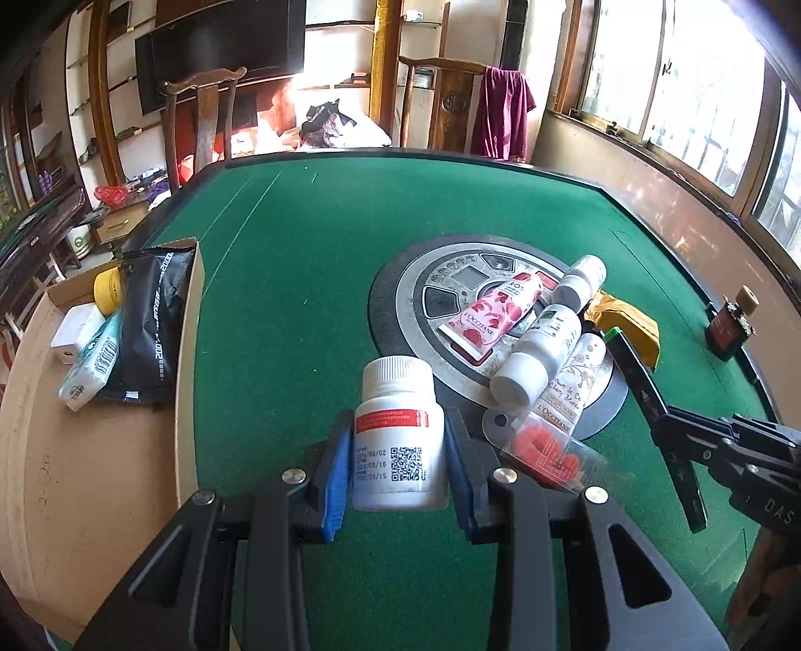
**Question:** Which way would a fan aimed from the white pill bottle at (397, 440) at the silver tube at (570, 386) push the air, right or left as seen by the camera?
[A] right [B] left
**Answer:** A

**Question:** First claim: the silver tube at (570, 386) is nearer the camera than the white pill bottle at (397, 440). Second claim: the white pill bottle at (397, 440) is nearer the camera than the silver tube at (570, 386). Which is false, the second claim or the first claim?
[A] the first claim [B] the second claim
**Answer:** A

**Question:** If the silver tube at (570, 386) and the white pill bottle at (397, 440) are sorted by x with reverse=False, which ends up last, the white pill bottle at (397, 440) or the silver tube at (570, 386)?
[A] the silver tube [B] the white pill bottle
**Answer:** A

**Question:** If someone said the white pill bottle at (397, 440) is nearer the camera than the silver tube at (570, 386), would they be wrong or right?
[A] right [B] wrong
**Answer:** A

**Question:** If the camera swivels sideways, in which direction, left or right, is the black pouch lost before it is ever centred?
[A] left [B] right
**Answer:** B

**Question:** Which way should a wrist camera swing, right or left, to re-center its view from the black pouch to the rose-patterned tube at (493, 316)?
[A] left [B] right
**Answer:** B

